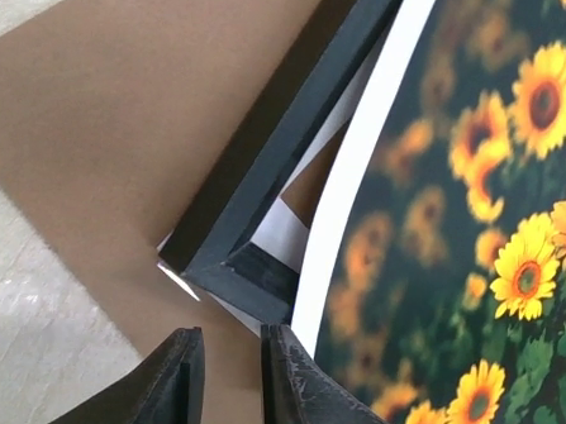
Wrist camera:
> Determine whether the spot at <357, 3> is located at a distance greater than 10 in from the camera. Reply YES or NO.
NO
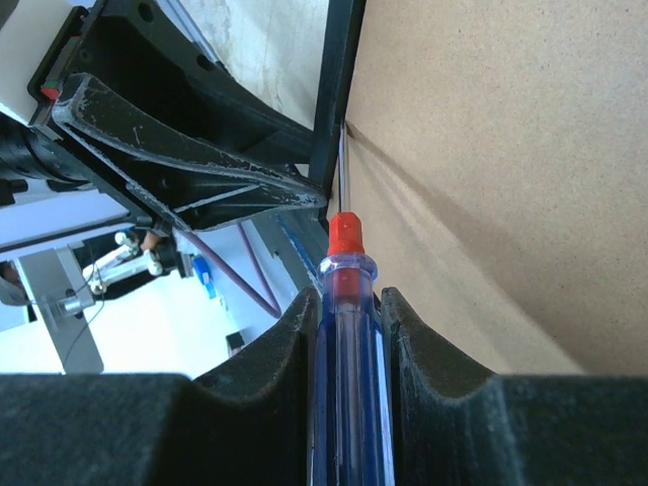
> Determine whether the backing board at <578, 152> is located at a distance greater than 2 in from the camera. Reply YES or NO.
YES
